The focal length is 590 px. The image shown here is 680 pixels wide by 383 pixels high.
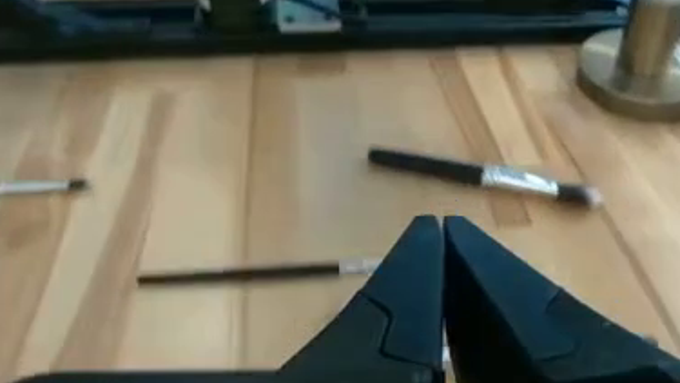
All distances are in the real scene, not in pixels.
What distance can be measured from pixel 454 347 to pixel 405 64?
0.392 metres

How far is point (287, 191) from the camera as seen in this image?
1.188 ft

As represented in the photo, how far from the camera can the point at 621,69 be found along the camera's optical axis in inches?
16.66

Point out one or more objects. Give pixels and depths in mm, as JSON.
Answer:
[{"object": "silver ferrule", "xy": [479, 175], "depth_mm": 359}]

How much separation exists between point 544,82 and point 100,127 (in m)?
0.325

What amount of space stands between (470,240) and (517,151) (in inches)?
12.28

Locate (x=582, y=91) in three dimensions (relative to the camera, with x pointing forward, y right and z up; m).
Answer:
(0.434, 0.187, 0.076)

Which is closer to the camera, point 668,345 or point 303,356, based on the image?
point 303,356

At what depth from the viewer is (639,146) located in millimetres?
390

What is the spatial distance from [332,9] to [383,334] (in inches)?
17.53

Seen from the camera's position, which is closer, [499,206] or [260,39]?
[499,206]

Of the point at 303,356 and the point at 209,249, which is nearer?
the point at 303,356

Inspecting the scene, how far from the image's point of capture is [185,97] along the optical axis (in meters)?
0.433

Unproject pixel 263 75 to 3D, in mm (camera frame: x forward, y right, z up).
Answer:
(453, -57, 89)

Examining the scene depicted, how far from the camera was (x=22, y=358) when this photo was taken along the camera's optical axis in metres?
0.286

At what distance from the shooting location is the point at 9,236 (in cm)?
33.9

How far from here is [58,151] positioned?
0.390 m

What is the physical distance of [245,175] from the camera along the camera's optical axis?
37.3 centimetres
